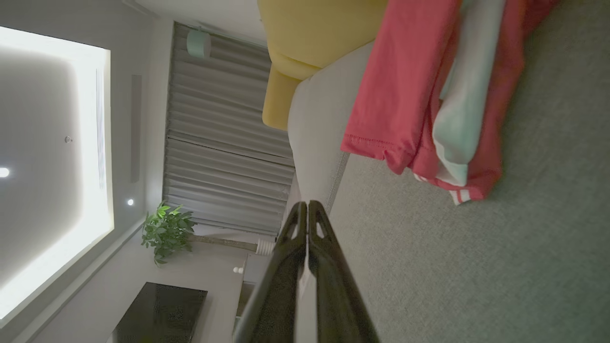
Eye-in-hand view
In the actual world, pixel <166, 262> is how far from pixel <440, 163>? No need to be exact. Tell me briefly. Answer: 12 feet
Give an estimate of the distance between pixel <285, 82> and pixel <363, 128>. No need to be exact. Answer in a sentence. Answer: It's about 9 feet.
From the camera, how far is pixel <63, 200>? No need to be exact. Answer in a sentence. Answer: It's about 8 feet away.
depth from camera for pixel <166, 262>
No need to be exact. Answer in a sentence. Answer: I'd estimate 10 feet.
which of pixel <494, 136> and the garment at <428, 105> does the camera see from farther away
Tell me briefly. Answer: The garment at <428, 105>, I'd say.
